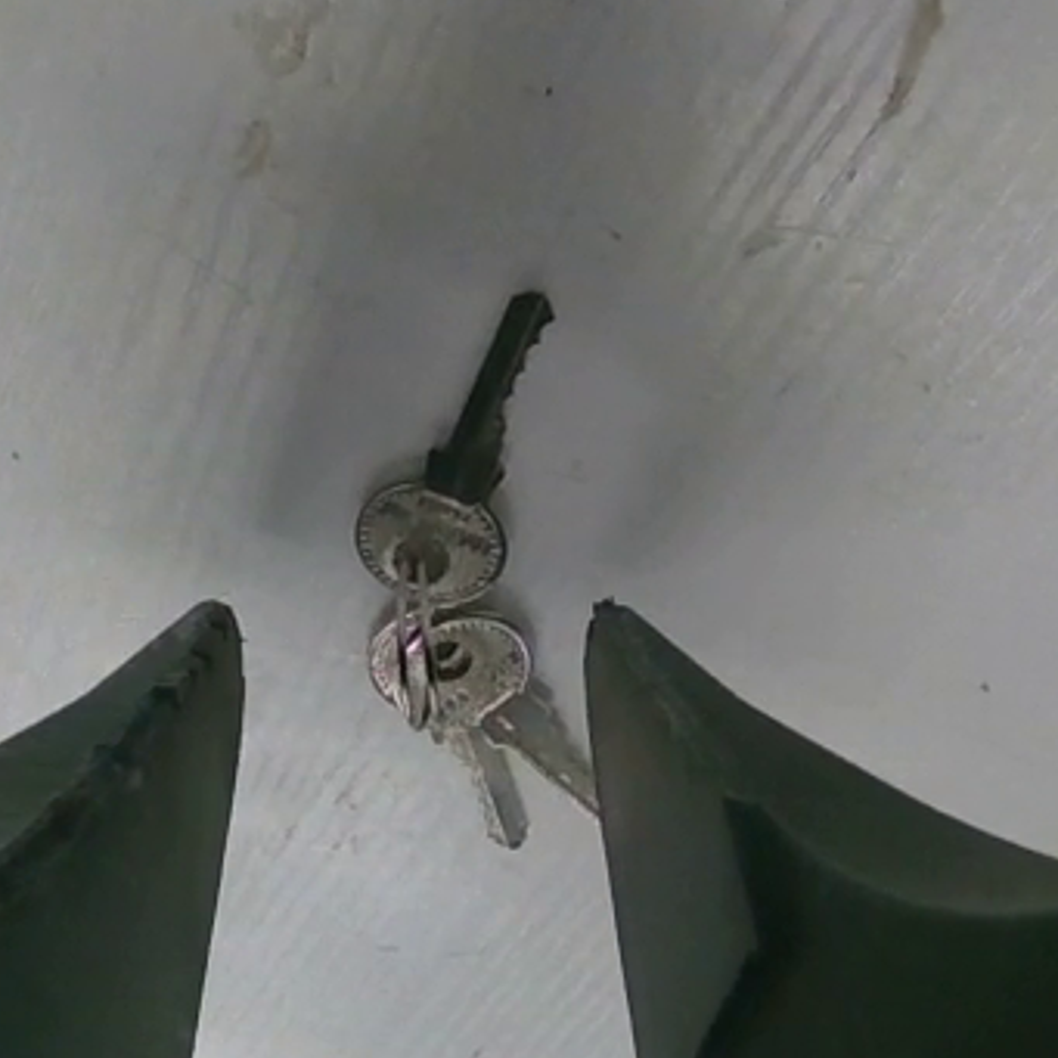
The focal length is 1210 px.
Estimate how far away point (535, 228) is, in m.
0.140
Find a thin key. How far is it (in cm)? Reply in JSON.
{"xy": [466, 470], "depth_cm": 15.2}
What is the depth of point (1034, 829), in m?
0.172
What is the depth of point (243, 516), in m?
0.159
